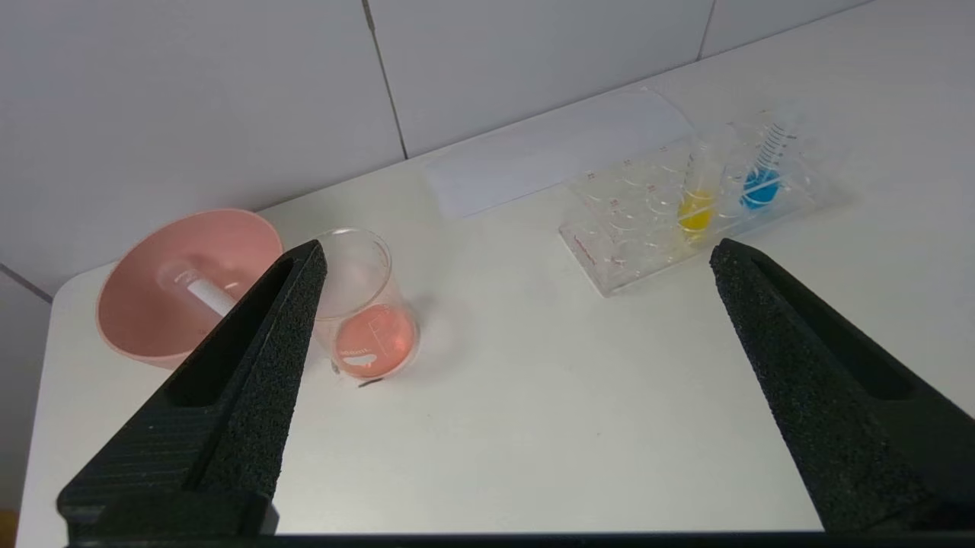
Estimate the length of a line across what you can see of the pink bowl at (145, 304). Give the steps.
True span: about 14.6 cm
Opposite edges: (116, 349), (243, 210)
Span in pixels = sqrt((243 - 116)^2 + (349 - 210)^2) = 188 px
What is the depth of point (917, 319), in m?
0.40
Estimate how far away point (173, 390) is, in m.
0.07
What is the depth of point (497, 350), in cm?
41.8
